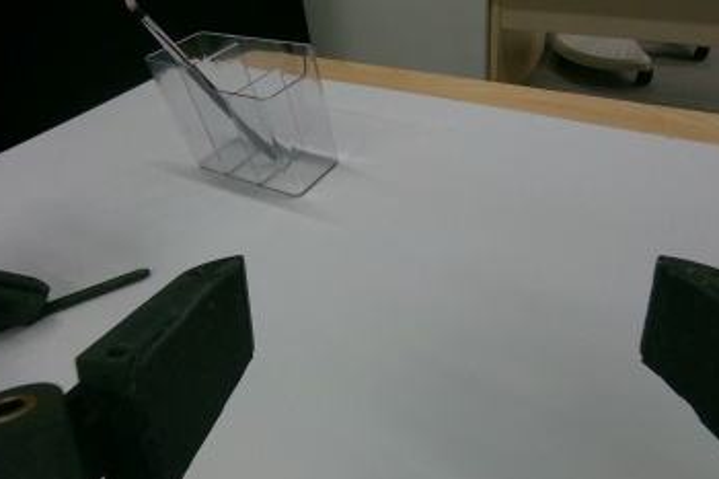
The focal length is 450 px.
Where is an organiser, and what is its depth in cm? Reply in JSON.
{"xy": [249, 114], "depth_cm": 32.1}
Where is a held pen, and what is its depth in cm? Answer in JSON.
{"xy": [99, 288], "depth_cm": 30.3}
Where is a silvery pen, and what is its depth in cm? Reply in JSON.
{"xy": [204, 85], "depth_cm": 32.6}
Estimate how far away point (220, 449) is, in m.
0.218
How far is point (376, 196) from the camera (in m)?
0.354
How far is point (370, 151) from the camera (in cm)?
40.4
